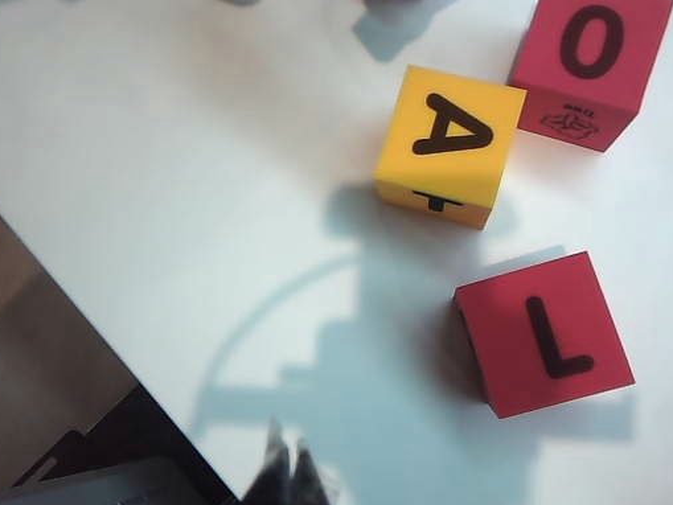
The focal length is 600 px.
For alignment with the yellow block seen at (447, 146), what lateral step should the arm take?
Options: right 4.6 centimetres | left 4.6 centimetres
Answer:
right 4.6 centimetres
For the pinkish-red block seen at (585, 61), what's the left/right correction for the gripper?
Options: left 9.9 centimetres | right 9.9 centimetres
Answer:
right 9.9 centimetres
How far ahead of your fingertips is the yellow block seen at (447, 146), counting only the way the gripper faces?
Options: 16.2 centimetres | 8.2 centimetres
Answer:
16.2 centimetres
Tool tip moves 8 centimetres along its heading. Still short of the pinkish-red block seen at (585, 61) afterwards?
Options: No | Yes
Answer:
Yes
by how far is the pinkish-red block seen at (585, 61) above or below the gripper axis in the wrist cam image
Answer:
Up 1.4 centimetres
